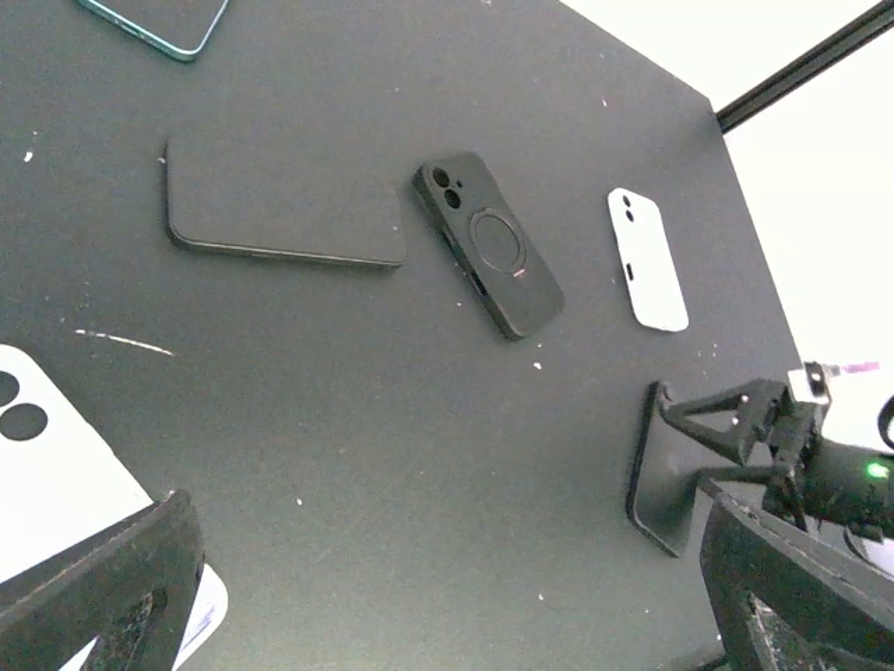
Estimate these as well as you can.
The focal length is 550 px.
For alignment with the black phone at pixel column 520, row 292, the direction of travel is right.
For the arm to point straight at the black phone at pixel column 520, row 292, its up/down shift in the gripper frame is 8 cm down.
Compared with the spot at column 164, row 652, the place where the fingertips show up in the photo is higher.
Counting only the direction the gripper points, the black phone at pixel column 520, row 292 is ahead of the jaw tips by 32 cm.
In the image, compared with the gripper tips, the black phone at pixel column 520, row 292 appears higher.
